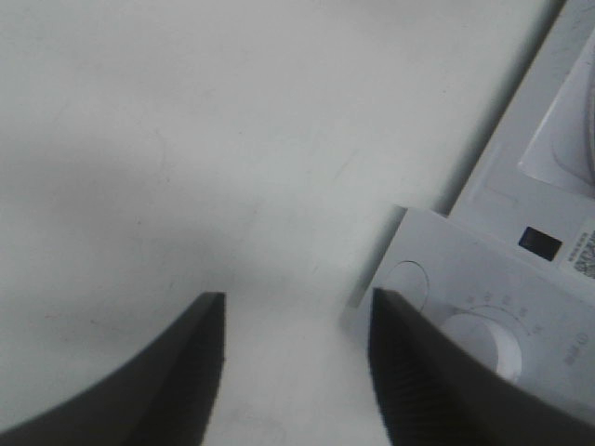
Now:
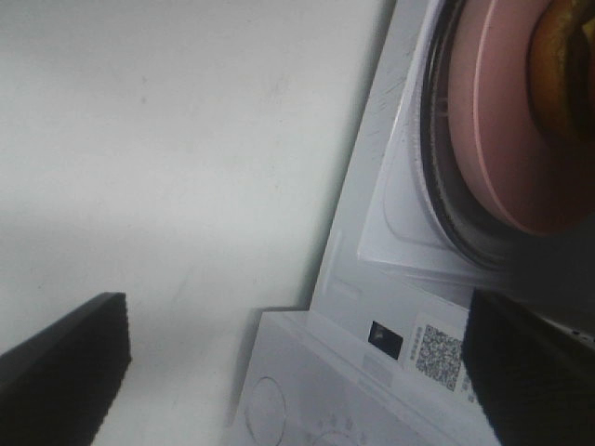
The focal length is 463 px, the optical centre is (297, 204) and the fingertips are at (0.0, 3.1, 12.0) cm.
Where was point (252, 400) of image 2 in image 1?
[387, 281]
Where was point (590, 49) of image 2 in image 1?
out of view
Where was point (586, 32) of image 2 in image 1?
out of view
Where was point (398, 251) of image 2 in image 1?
[555, 174]
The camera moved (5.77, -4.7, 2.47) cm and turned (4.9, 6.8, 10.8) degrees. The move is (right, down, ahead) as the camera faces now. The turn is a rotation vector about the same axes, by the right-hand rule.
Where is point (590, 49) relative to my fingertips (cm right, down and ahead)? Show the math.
Same point in image 1: out of view, so can't triangulate
Depth by eye: about 27.9 cm
Right of the camera: about 17.5 cm
Down from the camera: about -9.3 cm
Offset = (right, down, depth) - fingertips = (17.5, -9.3, 27.9) - (0.0, 3.1, 12.0) = (17.5, -12.4, 15.9) cm
Between the fingers? no
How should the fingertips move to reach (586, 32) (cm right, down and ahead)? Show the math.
Same point in image 1: out of view, so can't triangulate
Depth by eye: about 27.5 cm
Right of the camera: about 16.9 cm
Down from the camera: about -10.2 cm
Offset = (right, down, depth) - fingertips = (16.9, -10.2, 27.5) - (0.0, 3.1, 12.0) = (16.9, -13.3, 15.5) cm
Between the fingers? no
